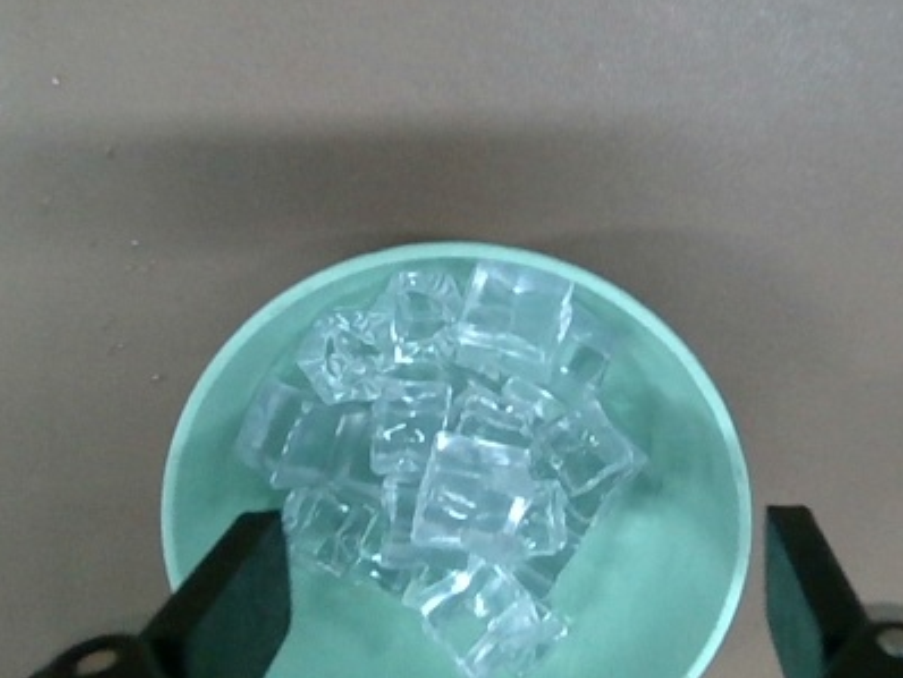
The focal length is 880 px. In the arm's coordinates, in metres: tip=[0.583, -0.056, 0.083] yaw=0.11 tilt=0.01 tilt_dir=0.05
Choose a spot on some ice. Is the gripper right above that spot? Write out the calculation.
Ice: pixel (516, 316)
Spot straight below the gripper: (537, 410)
Gap right in the picture ≈ -0.004 m
Gap up in the picture ≈ 0.028 m
Picture right, in the arm's axes = (cos(yaw), sin(yaw)) = (cos(0.11), sin(0.11)) = (0.994, 0.110)
Picture up, in the arm's axes = (-sin(yaw), cos(yaw)) = (-0.110, 0.994)
Move = gap right · picture right + gap up · picture up = -0.004 · (0.994, 0.110) + 0.028 · (-0.110, 0.994) = (-0.007, 0.027) m
Goal = tip + move = (0.583, -0.056) + (-0.007, 0.027) = (0.576, -0.029) m
Distance to move = √((-0.007)² + 0.027²) = 0.028 m
Lined up (within 0.02 m)? 0.028 ≥ 0.02, so no
